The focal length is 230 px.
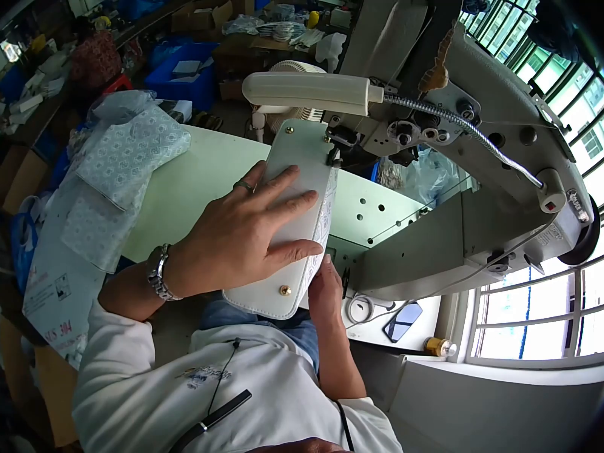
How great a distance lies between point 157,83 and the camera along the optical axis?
4.462 ft

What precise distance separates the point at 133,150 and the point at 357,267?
0.817m

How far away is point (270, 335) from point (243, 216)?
1.546 feet

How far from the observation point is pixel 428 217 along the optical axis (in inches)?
17.66

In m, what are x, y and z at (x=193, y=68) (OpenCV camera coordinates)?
(-0.956, -1.462, 1.593)

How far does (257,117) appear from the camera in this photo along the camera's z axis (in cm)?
85.0

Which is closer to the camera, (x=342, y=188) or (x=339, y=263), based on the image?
(x=339, y=263)

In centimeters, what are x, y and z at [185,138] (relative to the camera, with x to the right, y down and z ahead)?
(-39.4, -30.9, 68.8)

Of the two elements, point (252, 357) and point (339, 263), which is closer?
point (252, 357)

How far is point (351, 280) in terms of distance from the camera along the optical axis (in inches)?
28.38

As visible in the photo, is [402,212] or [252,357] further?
[402,212]

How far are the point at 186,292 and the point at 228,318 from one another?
436 millimetres

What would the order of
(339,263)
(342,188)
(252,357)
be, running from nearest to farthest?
1. (252,357)
2. (339,263)
3. (342,188)

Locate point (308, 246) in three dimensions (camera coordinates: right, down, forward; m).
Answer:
(0.006, 0.021, 0.246)

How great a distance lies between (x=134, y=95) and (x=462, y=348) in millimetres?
1670

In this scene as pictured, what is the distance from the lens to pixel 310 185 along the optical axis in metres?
0.291

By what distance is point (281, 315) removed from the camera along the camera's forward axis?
0.244 m

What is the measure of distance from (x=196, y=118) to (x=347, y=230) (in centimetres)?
131.0

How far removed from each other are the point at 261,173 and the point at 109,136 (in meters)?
0.721

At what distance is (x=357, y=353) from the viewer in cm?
105.9

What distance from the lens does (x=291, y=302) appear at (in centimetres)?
24.7

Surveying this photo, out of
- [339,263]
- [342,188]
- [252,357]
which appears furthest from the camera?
[342,188]

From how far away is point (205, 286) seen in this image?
0.209 meters
